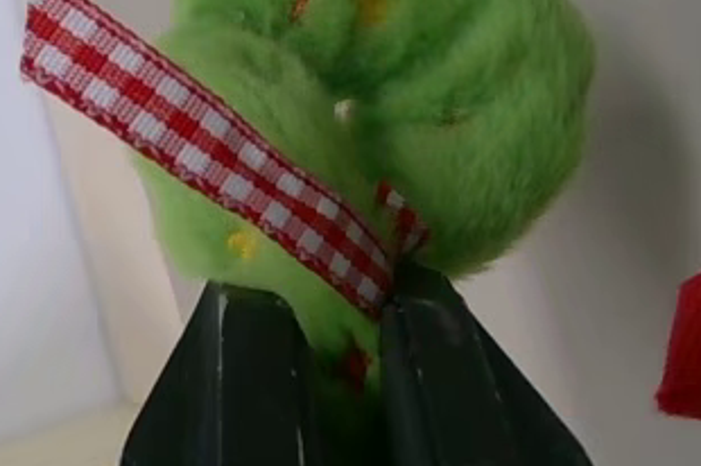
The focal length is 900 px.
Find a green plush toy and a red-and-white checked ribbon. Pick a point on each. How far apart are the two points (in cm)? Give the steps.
Green plush toy: pixel (390, 102), depth ≈ 9.5 cm
Red-and-white checked ribbon: pixel (200, 141), depth ≈ 7.6 cm
Gap across the image ≈ 2.0 cm
Depth gap = 9.5 - 7.6 = 1.9 cm
Straight-line distance = sqrt(gap across the image^2 + depth gap^2) = sqrt(2.0^2 + 1.9^2) = 2.8 cm
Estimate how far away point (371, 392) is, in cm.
7.8
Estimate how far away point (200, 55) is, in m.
0.087
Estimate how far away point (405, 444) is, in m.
0.067
